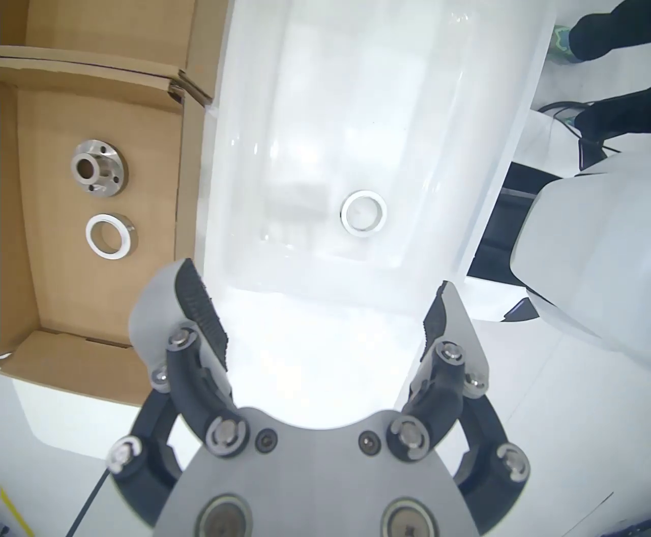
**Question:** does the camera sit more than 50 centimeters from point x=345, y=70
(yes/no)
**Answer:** No.

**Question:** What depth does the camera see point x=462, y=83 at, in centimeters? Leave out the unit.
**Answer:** 22.8

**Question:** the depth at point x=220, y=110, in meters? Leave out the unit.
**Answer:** 0.226

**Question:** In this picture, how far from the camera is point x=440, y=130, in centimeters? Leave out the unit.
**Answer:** 24.2

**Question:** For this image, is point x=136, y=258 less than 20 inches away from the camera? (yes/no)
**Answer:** Yes.

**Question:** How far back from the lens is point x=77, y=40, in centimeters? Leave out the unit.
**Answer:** 19.7

